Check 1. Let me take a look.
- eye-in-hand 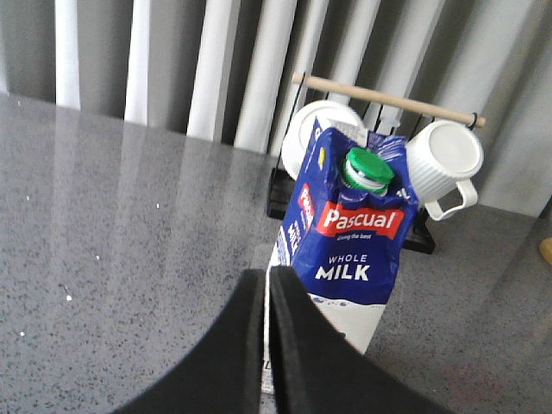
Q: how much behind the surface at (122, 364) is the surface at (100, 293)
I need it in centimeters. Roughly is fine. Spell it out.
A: five centimetres
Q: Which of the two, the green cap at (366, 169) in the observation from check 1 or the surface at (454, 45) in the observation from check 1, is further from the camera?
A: the surface at (454, 45) in the observation from check 1
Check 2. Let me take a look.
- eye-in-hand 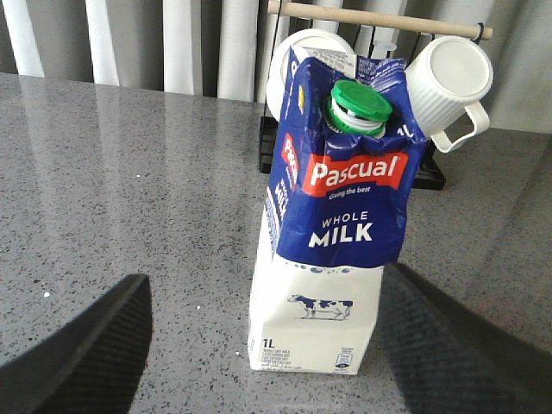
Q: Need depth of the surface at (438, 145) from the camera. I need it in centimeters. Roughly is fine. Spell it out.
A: forty-eight centimetres
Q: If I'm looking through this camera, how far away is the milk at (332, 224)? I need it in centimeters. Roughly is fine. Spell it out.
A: twenty-one centimetres
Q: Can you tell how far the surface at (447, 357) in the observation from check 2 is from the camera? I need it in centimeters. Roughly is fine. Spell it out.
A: eight centimetres
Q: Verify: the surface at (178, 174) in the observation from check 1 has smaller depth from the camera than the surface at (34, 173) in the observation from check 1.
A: no
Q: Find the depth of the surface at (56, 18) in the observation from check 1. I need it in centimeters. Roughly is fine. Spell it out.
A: sixty-five centimetres
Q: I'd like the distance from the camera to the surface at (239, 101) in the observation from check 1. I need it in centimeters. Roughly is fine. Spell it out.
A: seventy-three centimetres
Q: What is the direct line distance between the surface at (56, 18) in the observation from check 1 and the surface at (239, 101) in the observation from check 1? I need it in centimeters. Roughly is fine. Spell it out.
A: thirty centimetres
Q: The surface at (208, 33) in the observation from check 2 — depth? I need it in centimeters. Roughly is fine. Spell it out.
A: sixty-four centimetres
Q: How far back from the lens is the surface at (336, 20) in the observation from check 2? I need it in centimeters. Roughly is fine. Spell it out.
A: forty-six centimetres
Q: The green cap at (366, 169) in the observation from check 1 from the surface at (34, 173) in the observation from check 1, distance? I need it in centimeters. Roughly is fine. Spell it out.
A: forty-three centimetres
